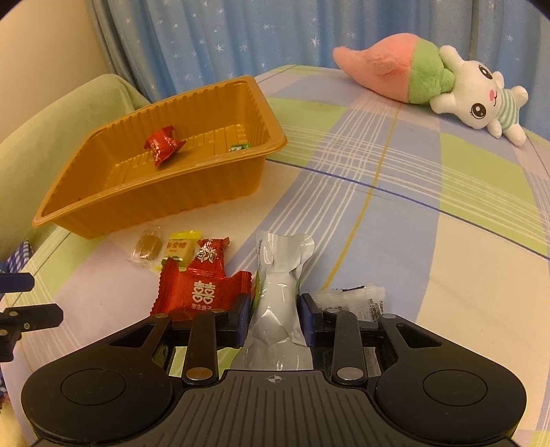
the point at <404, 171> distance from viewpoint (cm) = 25
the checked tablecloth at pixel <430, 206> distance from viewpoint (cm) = 21
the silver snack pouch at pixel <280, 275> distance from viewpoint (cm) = 14
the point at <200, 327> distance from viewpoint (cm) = 8
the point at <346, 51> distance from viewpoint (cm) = 40
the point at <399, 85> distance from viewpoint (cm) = 31
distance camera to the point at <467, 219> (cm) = 20
